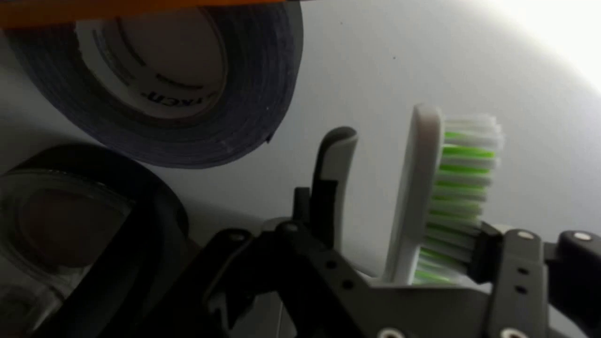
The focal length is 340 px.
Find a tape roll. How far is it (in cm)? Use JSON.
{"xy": [187, 141], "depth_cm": 20.6}
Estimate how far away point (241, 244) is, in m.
0.112
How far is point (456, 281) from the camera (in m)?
0.137
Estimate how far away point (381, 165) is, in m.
0.265
